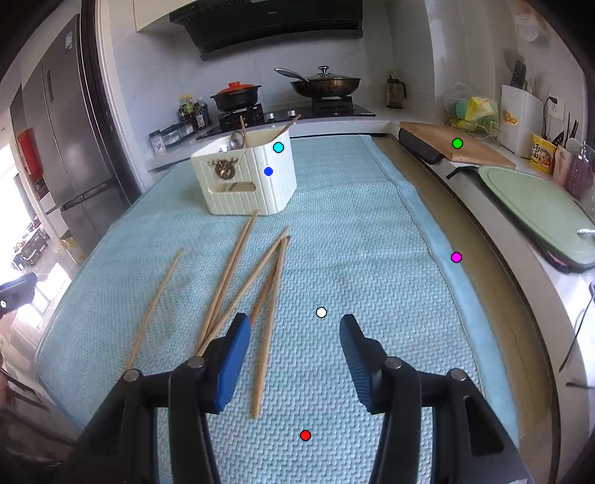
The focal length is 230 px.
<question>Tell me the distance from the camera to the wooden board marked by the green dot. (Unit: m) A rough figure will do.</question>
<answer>Approx. 0.39 m.</answer>
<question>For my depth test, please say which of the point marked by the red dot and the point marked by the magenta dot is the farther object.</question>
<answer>The point marked by the magenta dot.</answer>
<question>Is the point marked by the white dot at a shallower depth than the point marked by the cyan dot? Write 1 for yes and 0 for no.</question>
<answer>1</answer>
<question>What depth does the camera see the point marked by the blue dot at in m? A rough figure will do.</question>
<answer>Approx. 0.34 m.</answer>
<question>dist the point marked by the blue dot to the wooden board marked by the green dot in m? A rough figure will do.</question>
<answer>Approx. 0.46 m.</answer>
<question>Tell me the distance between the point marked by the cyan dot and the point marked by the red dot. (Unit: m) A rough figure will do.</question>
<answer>Approx. 0.38 m.</answer>
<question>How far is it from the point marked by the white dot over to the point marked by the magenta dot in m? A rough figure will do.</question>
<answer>Approx. 0.21 m.</answer>
